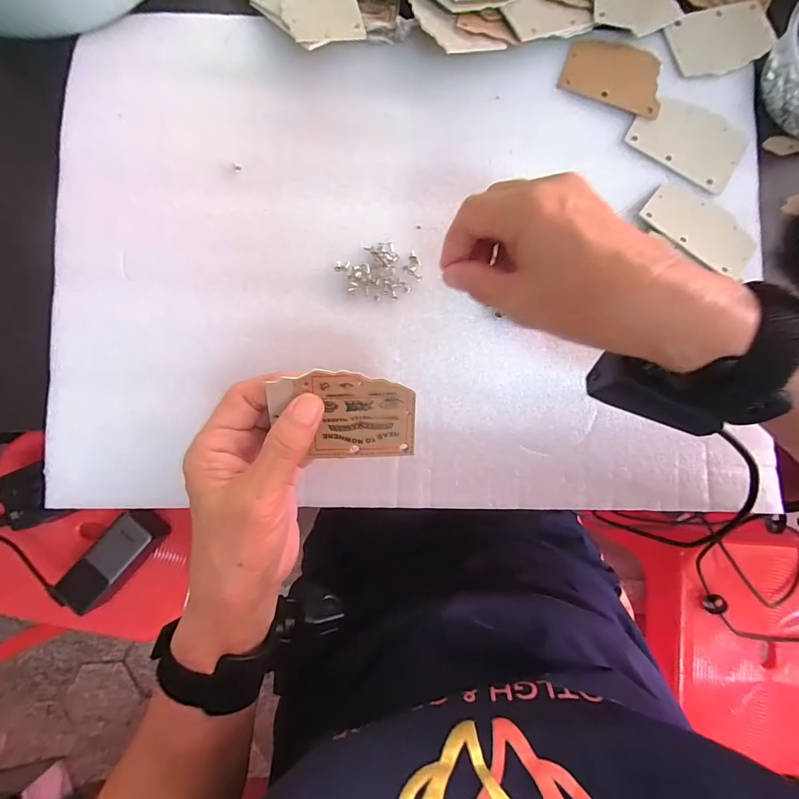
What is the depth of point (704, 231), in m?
0.298
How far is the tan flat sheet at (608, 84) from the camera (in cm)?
31.2
